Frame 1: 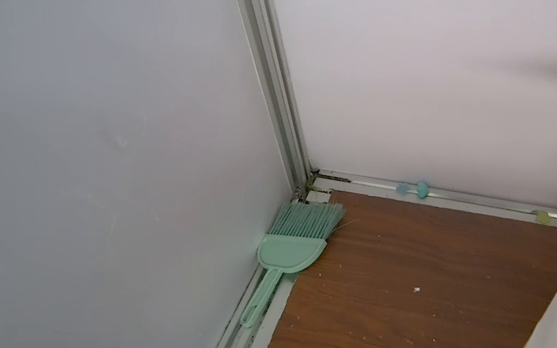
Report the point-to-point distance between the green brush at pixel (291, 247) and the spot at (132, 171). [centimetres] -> 24.5 cm
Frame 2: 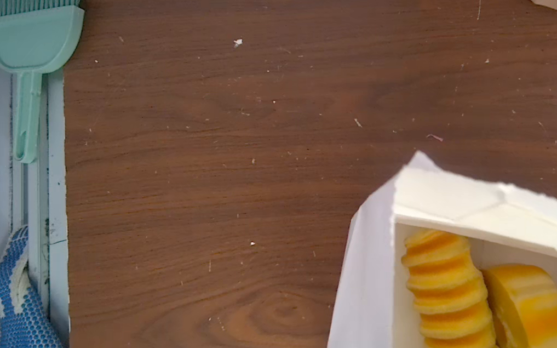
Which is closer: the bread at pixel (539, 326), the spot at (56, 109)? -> the bread at pixel (539, 326)
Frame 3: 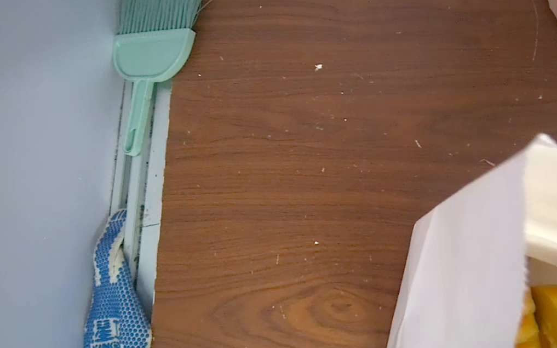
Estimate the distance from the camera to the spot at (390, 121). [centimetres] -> 37.9 cm
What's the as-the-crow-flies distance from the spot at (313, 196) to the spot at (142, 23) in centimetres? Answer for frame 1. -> 34.6 cm
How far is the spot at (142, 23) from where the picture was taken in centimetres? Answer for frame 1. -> 35.4 cm
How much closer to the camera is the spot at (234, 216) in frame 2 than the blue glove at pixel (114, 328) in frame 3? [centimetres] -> 6.5 cm
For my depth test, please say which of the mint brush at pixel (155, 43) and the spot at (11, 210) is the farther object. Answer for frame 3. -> the mint brush at pixel (155, 43)
